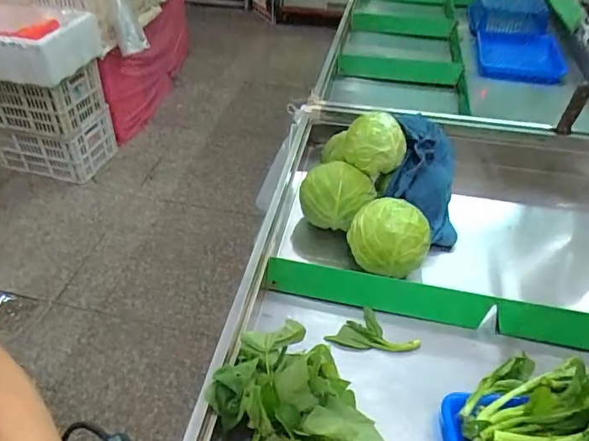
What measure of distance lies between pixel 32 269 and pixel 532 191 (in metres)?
1.552

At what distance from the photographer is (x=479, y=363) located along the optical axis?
724mm

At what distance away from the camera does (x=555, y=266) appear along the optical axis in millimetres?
1178

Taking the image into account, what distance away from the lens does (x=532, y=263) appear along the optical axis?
118.8 centimetres

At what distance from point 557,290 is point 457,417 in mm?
745

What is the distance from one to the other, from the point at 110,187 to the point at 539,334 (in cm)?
174.9

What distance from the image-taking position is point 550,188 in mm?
1043

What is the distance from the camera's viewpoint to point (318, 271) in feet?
2.636

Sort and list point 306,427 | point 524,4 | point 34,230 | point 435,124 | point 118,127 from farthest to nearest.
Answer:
point 118,127 → point 34,230 → point 524,4 → point 435,124 → point 306,427

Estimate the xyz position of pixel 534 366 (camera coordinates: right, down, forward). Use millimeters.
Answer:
(356, 217, 727)

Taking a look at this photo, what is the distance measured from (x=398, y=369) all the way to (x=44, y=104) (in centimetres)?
169.4

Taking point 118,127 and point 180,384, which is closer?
point 180,384

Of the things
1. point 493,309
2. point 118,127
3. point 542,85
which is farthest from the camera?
point 118,127

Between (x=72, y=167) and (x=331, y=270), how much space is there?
158.6 cm

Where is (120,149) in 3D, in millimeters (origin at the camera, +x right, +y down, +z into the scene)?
(-851, -347, 2247)

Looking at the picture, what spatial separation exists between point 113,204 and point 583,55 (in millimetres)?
1775

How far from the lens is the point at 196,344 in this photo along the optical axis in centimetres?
150.2

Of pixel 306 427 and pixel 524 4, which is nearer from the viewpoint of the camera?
pixel 306 427

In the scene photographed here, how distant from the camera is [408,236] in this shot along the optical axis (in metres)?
0.780

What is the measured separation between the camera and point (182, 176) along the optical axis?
2165 millimetres

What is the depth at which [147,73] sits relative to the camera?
2.297 metres

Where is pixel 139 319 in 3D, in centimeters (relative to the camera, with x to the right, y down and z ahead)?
(-52.1, 33.3, 155.2)

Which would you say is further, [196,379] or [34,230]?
[34,230]
